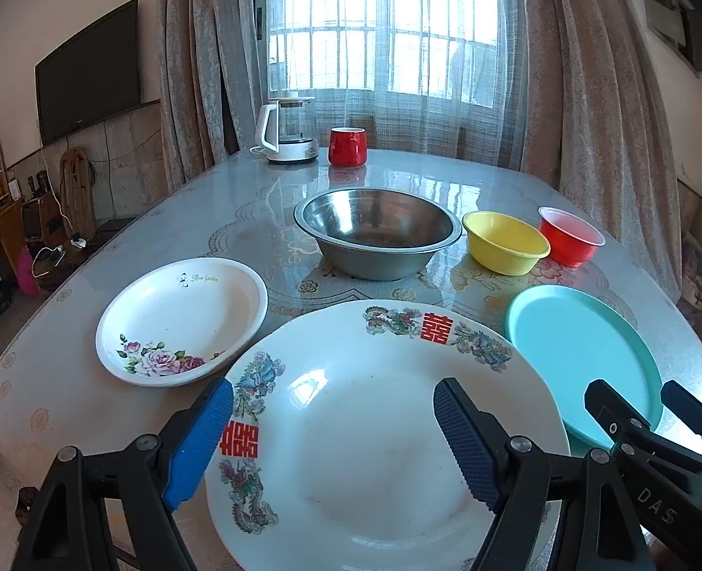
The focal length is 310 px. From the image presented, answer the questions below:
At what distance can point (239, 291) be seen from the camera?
0.26 m

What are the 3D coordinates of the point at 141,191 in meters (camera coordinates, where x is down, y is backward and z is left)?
(-0.510, -1.272, 1.092)

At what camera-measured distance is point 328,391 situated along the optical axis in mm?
182

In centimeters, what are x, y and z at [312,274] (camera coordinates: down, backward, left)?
(-1.1, -30.6, 3.9)

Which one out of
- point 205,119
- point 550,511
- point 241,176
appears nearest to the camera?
point 550,511

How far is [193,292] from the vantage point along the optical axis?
264 millimetres

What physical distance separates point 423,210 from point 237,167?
1.739 feet

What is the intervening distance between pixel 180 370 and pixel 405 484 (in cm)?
17.0

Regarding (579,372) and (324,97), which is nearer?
(579,372)

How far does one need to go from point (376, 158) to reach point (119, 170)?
4.573 ft

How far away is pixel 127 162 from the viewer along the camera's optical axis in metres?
1.17

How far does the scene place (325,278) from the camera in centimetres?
30.3

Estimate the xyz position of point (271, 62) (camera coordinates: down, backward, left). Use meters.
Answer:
(-0.932, -0.987, 0.312)

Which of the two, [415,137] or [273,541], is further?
[415,137]

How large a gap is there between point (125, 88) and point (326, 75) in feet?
3.20

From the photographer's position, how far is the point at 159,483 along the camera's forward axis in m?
0.05

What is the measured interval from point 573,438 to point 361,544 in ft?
0.55

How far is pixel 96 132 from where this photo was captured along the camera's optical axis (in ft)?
3.45

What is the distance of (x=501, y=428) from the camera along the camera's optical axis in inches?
3.00

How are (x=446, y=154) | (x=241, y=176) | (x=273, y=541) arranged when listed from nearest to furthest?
(x=273, y=541)
(x=241, y=176)
(x=446, y=154)

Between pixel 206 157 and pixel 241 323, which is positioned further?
pixel 206 157

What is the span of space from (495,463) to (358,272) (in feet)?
0.77

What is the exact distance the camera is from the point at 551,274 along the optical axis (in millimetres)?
336
